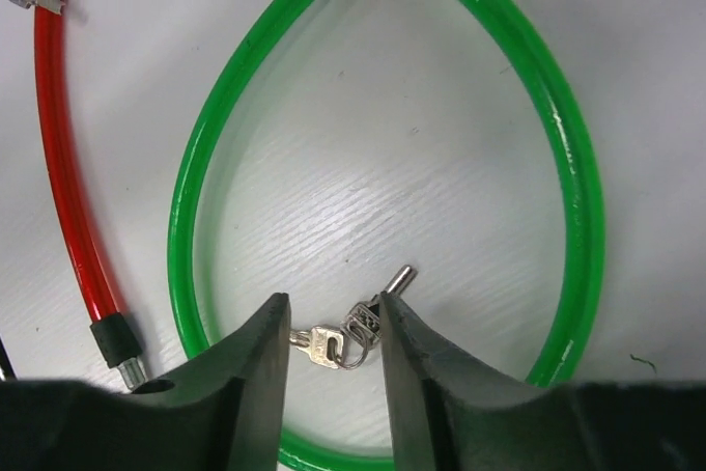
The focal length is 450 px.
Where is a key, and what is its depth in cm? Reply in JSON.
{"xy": [321, 341], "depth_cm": 20.1}
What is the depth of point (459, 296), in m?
0.183
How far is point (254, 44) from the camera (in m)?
0.197
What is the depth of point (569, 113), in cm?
14.6
